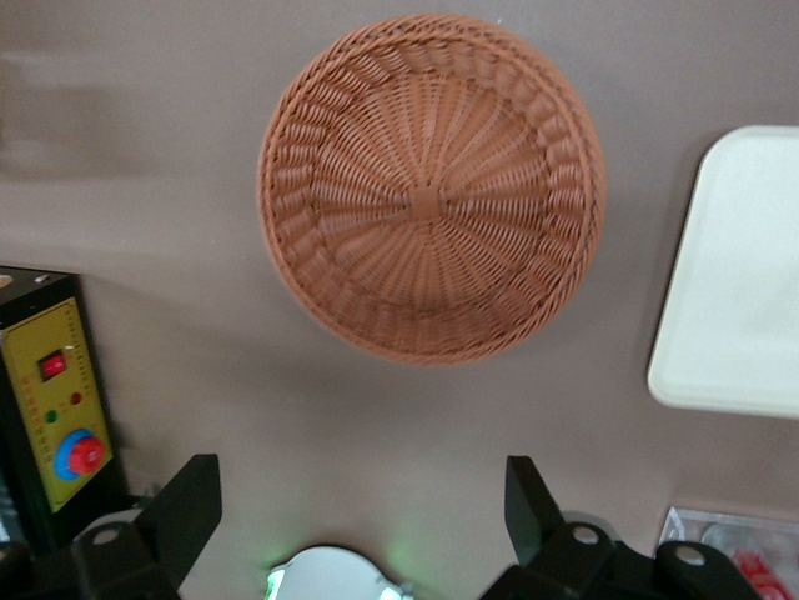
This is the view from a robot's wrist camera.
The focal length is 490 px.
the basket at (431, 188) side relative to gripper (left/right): Right
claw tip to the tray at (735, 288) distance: 0.434 m
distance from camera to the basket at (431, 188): 0.440 m
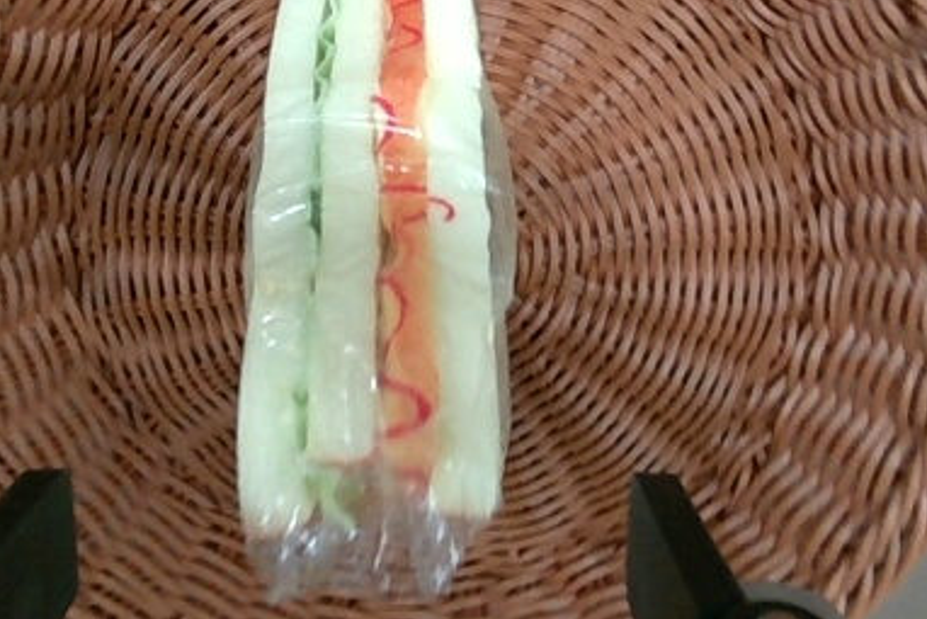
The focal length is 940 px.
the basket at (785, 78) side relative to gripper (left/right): Right
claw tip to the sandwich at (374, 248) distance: 0.045 m
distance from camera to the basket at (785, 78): 0.268 m
